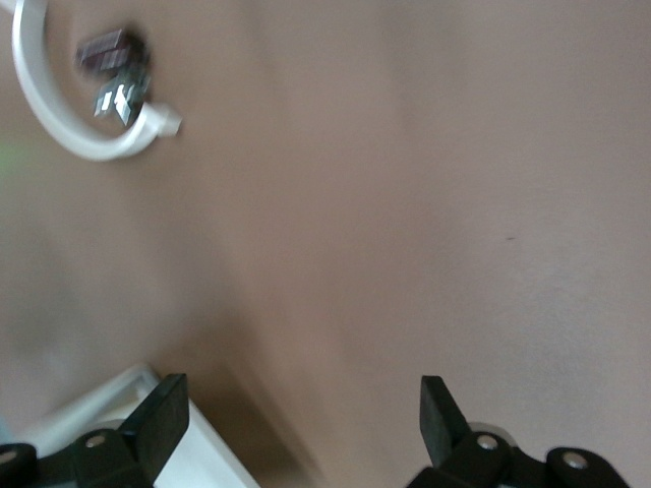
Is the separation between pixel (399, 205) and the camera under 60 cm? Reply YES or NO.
YES
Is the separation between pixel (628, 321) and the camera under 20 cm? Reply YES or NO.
NO
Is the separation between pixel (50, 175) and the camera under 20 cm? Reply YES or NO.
NO
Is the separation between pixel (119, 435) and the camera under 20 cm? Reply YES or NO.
YES
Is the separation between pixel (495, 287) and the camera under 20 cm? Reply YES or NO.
NO
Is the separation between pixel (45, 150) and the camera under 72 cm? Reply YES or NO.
YES
